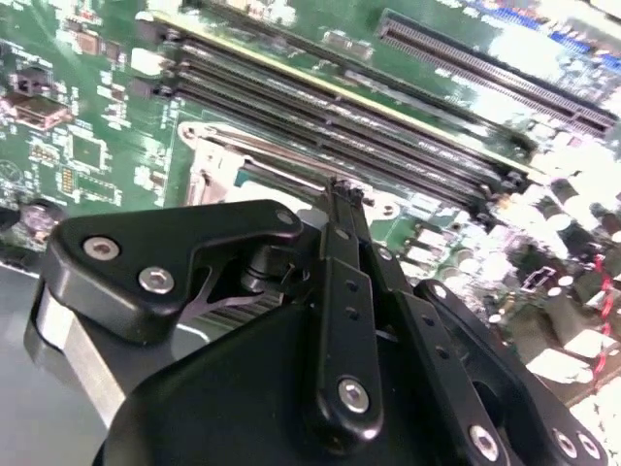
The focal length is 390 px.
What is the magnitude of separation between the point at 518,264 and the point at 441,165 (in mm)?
68

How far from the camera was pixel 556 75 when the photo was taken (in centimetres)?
13.5

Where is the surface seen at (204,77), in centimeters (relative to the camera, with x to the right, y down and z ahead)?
(-4.1, -5.9, 14.7)

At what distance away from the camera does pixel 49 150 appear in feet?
0.593

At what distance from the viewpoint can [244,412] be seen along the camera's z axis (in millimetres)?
60

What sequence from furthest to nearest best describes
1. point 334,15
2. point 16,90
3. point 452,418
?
point 16,90 > point 334,15 > point 452,418

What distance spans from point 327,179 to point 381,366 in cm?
10.0

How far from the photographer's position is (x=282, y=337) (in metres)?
0.078

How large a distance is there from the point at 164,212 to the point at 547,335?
18.0 centimetres

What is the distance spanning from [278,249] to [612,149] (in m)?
0.138

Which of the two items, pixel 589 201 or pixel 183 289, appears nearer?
pixel 183 289

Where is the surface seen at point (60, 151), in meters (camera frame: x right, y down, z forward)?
(-0.118, -0.037, 0.180)

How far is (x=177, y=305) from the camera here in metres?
0.071

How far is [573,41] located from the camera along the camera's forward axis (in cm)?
12.0

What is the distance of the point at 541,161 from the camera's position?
13.5 cm

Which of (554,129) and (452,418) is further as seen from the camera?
(554,129)

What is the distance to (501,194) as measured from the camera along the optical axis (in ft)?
0.502

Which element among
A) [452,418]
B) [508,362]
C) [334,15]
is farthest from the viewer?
[334,15]

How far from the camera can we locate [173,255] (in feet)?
0.262

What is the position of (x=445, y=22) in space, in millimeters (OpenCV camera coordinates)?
(47, -71, 130)

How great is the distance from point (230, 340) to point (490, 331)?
0.255 feet

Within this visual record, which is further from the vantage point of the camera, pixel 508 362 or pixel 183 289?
pixel 508 362

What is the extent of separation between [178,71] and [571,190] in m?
0.164
